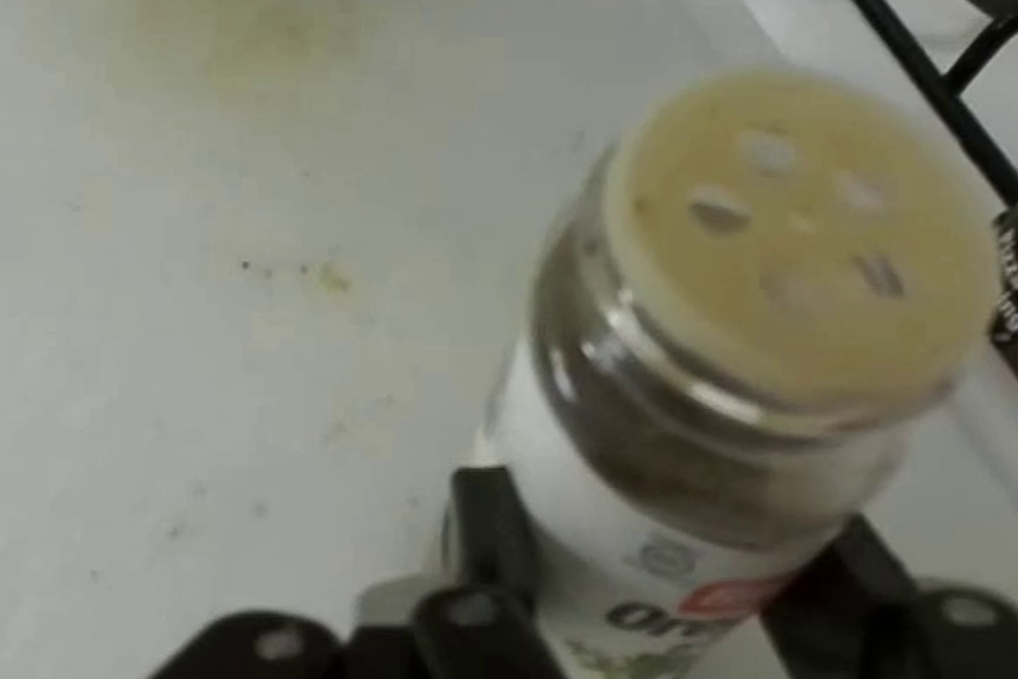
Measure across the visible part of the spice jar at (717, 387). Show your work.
Actual size ≈ 4.1 cm
Opposite edges: (540, 266), (873, 494)
Size in pixels = √((873 - 540)² + (494 - 266)²) = 404 px
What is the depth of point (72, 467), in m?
0.21
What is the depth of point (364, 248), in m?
0.24
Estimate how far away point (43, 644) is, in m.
0.20
